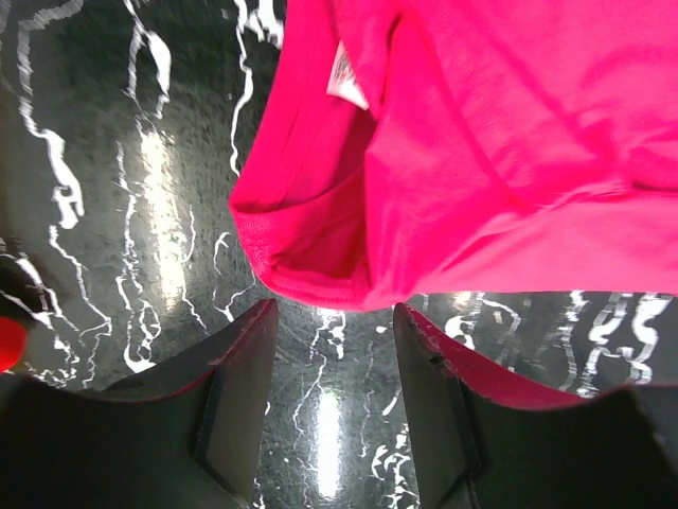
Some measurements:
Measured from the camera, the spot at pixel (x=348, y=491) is 13.7 in away.
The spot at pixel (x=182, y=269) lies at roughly 9.9 in from the camera.
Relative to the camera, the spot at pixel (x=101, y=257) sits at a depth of 9.4 in.
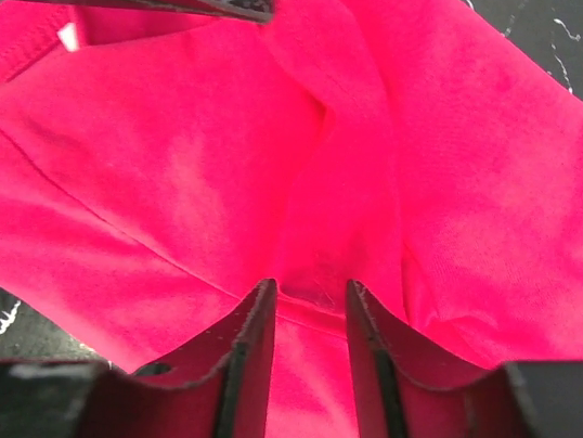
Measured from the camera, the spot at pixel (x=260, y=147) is 7.2 in away.
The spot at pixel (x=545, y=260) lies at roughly 7.1 in from the camera.
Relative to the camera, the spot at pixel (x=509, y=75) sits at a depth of 6.9 in.
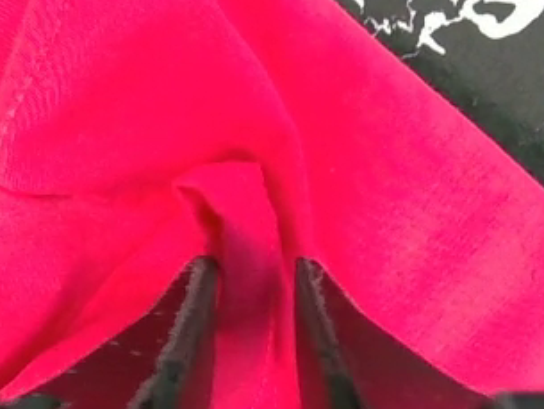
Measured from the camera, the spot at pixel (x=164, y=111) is 5.5 in away.
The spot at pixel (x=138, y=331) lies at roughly 4.0 in from the camera.
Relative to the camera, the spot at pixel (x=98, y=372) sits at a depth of 3.4 in.
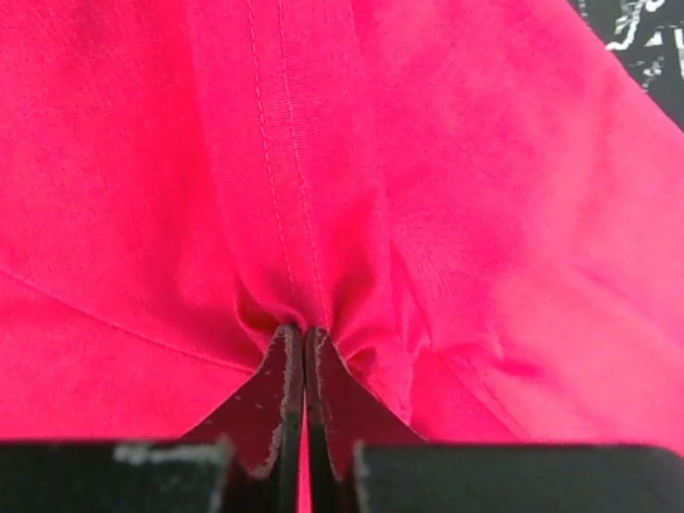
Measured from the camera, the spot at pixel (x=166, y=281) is 5.9 in away.
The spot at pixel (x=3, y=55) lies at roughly 5.2 in from the camera.
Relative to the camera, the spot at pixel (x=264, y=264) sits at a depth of 6.0 in.
